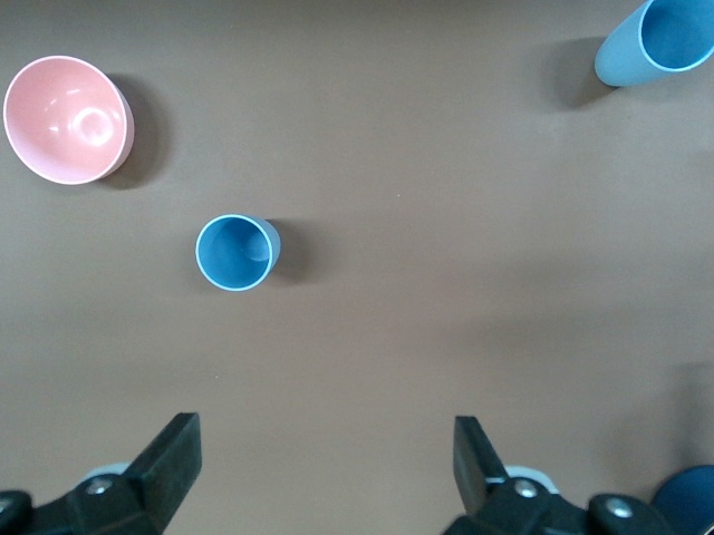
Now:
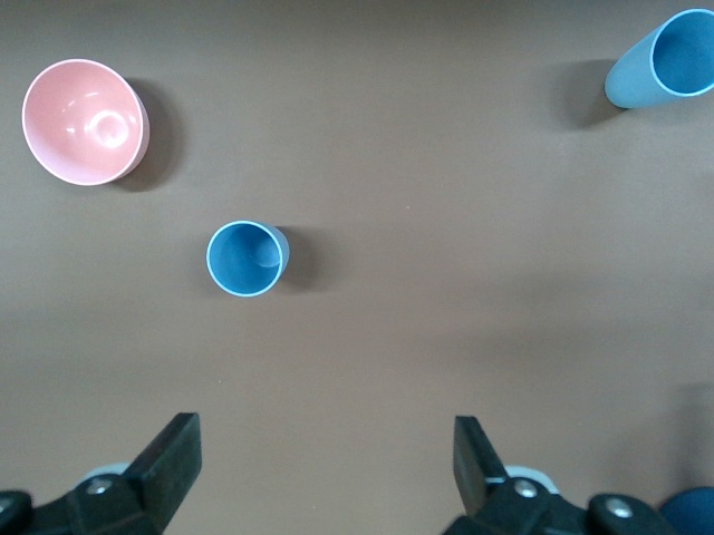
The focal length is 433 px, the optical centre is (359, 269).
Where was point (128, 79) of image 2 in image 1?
[110, 75]
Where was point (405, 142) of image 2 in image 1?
[393, 129]
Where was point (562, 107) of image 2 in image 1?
[552, 88]
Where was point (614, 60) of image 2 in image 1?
[603, 38]
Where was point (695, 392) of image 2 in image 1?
[693, 372]
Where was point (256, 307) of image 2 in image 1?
[248, 301]
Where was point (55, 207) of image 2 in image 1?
[42, 208]
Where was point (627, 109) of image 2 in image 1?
[618, 88]
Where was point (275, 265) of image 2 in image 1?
[265, 259]
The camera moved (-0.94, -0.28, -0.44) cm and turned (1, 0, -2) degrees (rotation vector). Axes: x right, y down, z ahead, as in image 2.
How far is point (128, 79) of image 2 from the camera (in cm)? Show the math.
In image 1: (110, 75)
Lens distortion: small
Without the rotation = (110, 75) rotated by (-1, 0, 2) degrees = (119, 76)
Parallax in x = 119 − 128 = -9 px, too small to triangulate
Depth ≈ 51.9 cm
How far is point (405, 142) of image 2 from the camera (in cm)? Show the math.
In image 1: (393, 129)
Lens distortion: small
Without the rotation = (393, 129) rotated by (-1, 0, 2) degrees = (398, 139)
Parallax in x = 398 − 405 = -7 px, too small to triangulate
Depth ≈ 52.4 cm
